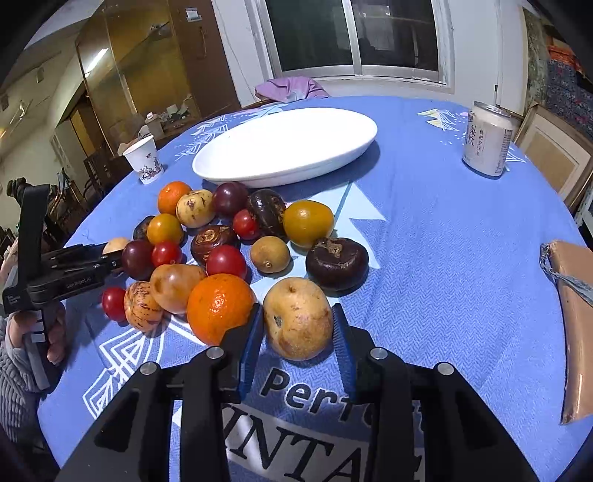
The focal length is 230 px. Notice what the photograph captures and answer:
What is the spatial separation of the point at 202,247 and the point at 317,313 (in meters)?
0.116

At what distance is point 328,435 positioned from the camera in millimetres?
88

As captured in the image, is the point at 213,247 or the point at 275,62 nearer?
the point at 213,247

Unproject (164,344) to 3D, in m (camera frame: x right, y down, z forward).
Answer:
(-0.101, 0.069, 0.140)

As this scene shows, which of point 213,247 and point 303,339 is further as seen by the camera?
point 213,247

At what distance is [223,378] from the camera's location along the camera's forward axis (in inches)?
2.61

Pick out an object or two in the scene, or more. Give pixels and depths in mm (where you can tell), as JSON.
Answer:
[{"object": "drink can", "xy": [487, 139]}, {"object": "spotted tan fruit", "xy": [298, 319], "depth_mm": 105}, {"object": "brown pouch", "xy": [573, 319]}, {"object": "orange", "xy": [221, 306], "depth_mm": 112}]

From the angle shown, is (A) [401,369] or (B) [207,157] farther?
(B) [207,157]

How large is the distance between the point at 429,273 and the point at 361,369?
0.105 metres

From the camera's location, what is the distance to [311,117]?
1.142 feet

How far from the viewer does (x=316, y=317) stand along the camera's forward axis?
0.351 feet

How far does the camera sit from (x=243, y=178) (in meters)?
0.203

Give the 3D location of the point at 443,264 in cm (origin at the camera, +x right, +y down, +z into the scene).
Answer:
(10.8, 0.9, 14.4)

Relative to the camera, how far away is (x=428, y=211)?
0.183 metres

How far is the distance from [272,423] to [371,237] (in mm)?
147

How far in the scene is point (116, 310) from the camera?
0.480 ft

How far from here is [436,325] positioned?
116mm

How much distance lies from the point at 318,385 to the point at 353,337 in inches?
1.77
